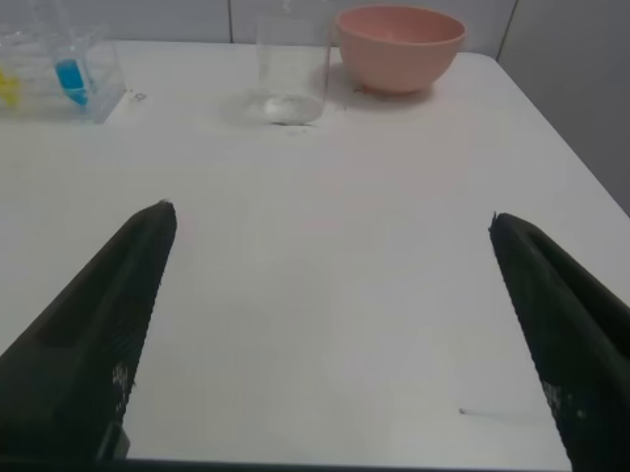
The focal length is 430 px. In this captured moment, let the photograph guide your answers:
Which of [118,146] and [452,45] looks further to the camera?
[452,45]

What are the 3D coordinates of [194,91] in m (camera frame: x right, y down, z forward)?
(-0.144, -0.174, 0.507)

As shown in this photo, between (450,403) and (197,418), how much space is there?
0.135m

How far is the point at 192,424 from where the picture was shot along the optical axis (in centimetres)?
21.4

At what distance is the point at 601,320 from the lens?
3.43 inches

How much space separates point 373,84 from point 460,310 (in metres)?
0.312

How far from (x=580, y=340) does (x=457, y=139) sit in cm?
39.4

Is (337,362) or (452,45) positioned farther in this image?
(452,45)

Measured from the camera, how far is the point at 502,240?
117 mm

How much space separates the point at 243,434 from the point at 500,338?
0.163 meters

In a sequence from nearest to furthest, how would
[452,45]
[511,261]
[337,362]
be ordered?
[511,261] → [337,362] → [452,45]

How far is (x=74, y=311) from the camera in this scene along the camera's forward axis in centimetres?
7.9

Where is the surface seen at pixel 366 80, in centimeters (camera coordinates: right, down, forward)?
(5.9, -17.9, 49.4)

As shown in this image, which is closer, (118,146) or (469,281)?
(469,281)

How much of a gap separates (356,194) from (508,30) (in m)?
0.443

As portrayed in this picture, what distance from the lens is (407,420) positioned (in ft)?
0.731

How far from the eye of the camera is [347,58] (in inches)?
19.37

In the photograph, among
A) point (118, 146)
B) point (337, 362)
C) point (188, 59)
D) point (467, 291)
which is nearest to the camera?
point (337, 362)

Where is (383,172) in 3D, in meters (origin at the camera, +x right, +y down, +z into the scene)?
(0.063, -0.058, 0.393)

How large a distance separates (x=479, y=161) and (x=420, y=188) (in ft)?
0.264

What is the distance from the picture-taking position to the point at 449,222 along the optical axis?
346mm

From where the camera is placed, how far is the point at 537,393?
0.239m

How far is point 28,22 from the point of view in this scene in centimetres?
60.1
